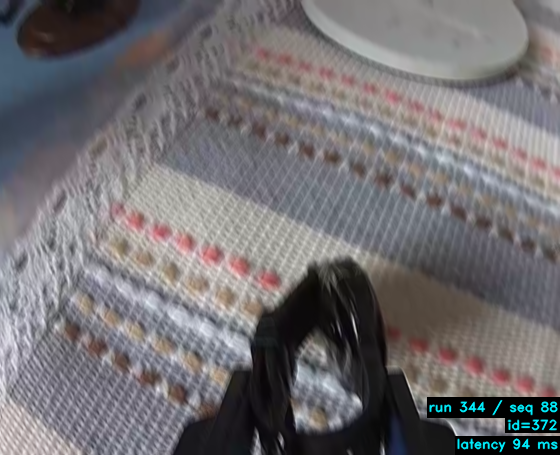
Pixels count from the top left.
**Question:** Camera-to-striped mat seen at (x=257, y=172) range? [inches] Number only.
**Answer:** 8.1

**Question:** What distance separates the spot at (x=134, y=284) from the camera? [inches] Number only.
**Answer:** 7.0

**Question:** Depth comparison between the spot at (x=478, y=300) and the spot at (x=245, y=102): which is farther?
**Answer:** spot at (x=245, y=102)

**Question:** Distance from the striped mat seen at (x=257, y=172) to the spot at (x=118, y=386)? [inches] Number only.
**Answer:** 4.4

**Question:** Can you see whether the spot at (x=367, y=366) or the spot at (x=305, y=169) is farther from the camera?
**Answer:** spot at (x=305, y=169)

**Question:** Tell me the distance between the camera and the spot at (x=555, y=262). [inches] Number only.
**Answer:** 7.4

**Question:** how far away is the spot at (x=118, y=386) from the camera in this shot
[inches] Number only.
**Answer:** 6.2

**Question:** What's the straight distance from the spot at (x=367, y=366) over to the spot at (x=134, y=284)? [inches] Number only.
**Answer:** 4.3

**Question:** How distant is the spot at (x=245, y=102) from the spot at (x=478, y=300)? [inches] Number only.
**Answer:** 5.9

